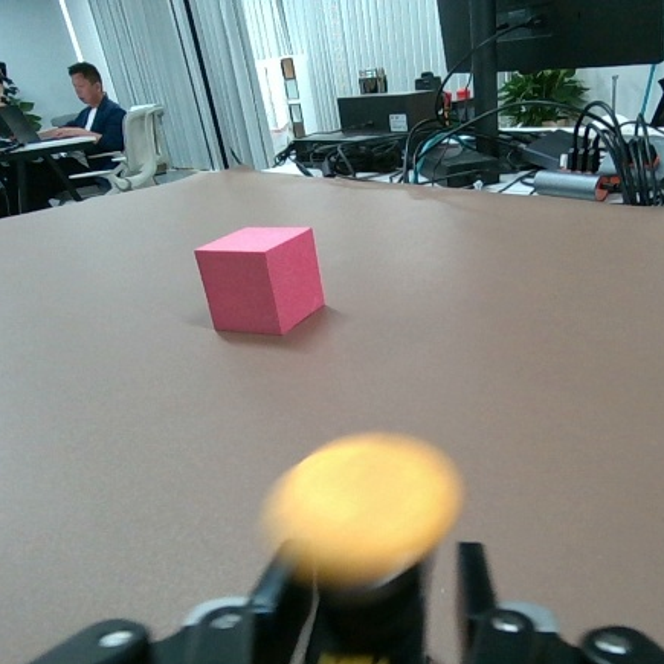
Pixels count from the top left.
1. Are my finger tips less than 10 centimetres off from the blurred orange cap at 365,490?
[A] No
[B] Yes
B
